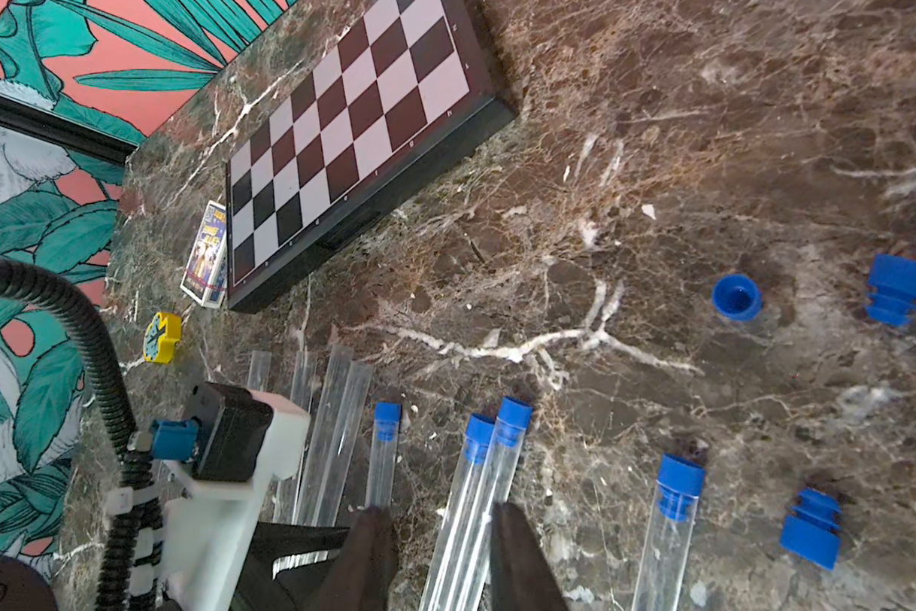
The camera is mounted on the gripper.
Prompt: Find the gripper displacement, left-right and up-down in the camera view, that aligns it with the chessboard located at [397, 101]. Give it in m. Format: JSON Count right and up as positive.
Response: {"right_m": -0.026, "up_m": 0.009}

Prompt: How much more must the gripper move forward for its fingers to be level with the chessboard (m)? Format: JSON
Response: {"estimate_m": 0.277}

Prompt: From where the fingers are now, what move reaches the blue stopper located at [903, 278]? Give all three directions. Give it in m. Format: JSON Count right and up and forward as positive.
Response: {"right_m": 0.155, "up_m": 0.001, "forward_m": 0.082}

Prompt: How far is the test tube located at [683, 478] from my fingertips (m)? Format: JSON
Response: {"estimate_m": 0.144}

